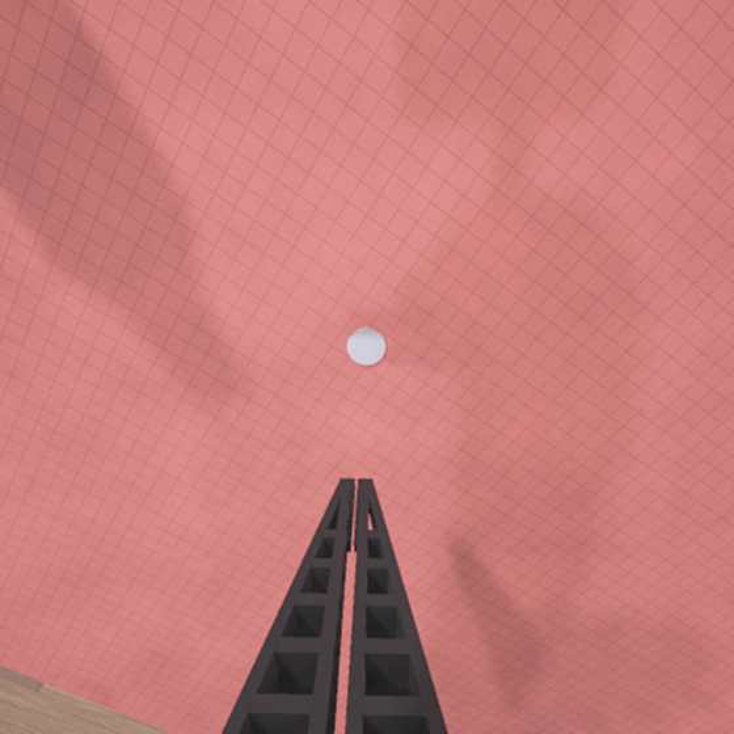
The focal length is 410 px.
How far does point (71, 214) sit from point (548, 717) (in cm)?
42.5

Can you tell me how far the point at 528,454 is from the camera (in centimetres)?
21.1

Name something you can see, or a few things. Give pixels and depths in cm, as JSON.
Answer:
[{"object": "coin", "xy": [366, 346], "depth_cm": 19.0}]

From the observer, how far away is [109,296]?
0.187 m

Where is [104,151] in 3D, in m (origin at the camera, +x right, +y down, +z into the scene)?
(-0.106, -0.087, 0.164)

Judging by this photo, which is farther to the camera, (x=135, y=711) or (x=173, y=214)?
(x=135, y=711)

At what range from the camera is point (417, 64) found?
0.151m

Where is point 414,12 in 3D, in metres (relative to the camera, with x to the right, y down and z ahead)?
(0.017, -0.126, 0.145)

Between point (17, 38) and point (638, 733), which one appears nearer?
point (17, 38)

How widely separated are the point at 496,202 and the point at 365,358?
0.286 feet

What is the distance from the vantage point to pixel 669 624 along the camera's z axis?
25.4 cm

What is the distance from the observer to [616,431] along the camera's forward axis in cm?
20.5

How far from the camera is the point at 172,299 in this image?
186 millimetres

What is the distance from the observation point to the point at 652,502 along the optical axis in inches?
8.67

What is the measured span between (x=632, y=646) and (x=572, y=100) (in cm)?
31.6

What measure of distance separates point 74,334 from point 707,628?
40.0 centimetres

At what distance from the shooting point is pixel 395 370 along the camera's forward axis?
19.6 cm

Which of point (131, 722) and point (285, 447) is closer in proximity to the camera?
point (285, 447)
